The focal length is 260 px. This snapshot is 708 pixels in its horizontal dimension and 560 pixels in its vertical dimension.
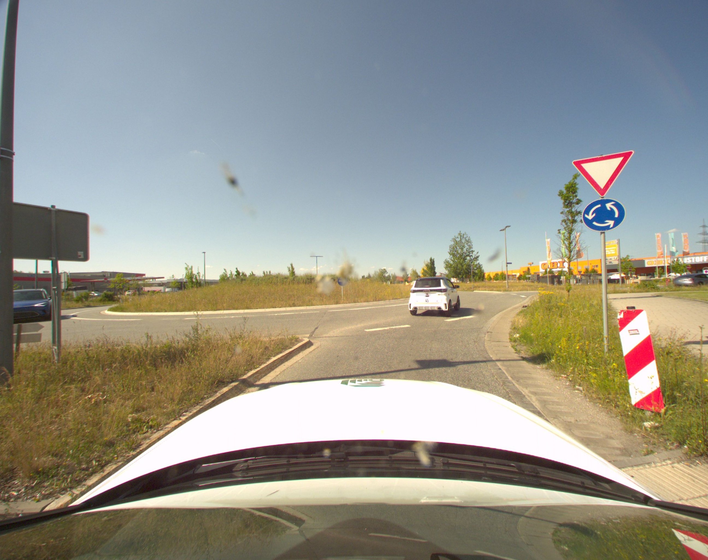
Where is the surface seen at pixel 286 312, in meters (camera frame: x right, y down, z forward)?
(-3.34, 1.55, 12.17)

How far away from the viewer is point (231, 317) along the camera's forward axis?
11245 millimetres

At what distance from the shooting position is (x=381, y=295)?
56.5 feet

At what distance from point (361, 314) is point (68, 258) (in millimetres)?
8300

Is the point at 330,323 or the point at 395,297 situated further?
the point at 395,297

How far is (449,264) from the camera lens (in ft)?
174

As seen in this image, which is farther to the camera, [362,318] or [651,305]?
[651,305]

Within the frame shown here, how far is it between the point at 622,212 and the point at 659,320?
5135 mm

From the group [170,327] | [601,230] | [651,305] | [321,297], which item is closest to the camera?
[601,230]

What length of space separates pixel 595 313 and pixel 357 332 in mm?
6888

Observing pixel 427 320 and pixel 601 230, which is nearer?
pixel 601 230

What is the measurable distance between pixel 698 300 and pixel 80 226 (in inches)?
800

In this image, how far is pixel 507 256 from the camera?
29.3 metres

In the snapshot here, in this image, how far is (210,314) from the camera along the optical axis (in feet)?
41.6

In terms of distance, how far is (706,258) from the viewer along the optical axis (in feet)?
257

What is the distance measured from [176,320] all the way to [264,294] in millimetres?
6117

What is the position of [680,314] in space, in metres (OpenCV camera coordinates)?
(9.83, 1.09, 8.09)

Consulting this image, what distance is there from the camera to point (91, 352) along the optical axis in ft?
14.3

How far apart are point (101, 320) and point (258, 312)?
23.4 ft

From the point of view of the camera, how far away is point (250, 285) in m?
20.5

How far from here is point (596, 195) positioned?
15.9 ft

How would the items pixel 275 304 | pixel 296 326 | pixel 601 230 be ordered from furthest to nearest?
1. pixel 275 304
2. pixel 296 326
3. pixel 601 230

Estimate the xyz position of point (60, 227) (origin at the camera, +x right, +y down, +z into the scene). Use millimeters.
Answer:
(-5293, -893, 4696)
